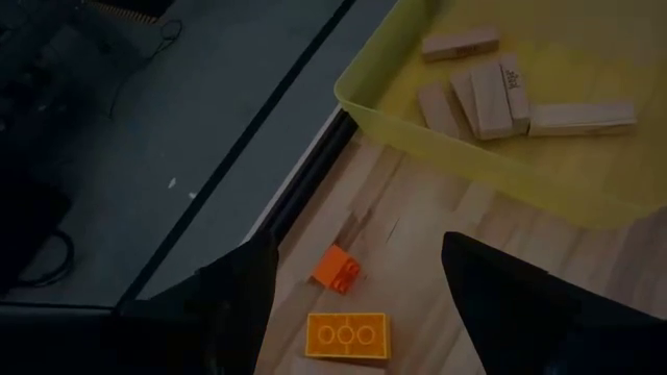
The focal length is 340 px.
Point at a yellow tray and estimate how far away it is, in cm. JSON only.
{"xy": [589, 45], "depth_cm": 31.6}
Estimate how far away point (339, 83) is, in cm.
31.3
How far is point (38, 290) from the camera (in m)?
1.685
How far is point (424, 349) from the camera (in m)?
0.256
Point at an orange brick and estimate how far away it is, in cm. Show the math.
Location: (337, 271)
Opposite edges: (326, 287), (347, 254)
Size in pixels = √((347 − 326)² + (287 − 254)²) = 39 px
Actual size ≈ 3.1 cm
Depth = focal length × actual size ÷ size in pixels = 340 × 3.1 ÷ 39 = 27.0 cm
